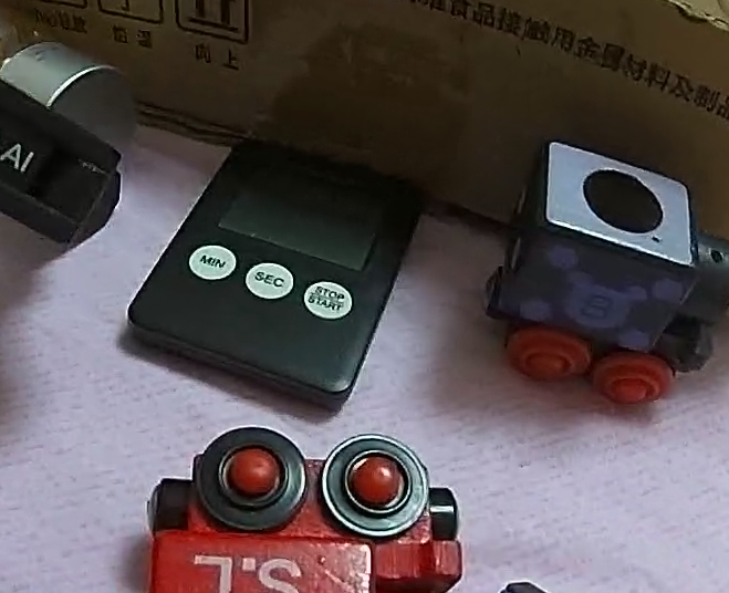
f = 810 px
Find the depth of the purple toy train at (611, 290). Give it in inches. Round it. Leave out the unit.
6
Find the depth of the black timer at (279, 290). Give it in inches. Round it. Leave out the unit.
7
Find the depth of pixel (222, 206). Give it in inches. Round it. Leave out the unit.
8
Find the depth of pixel (719, 290). Give it in inches. Round it. Leave out the unit.
6
Find the depth of pixel (364, 196). Give it in inches. Round it. Leave out the unit.
8
Find the depth of pixel (527, 304). Give it in inches. Round it. Leave out the unit.
7
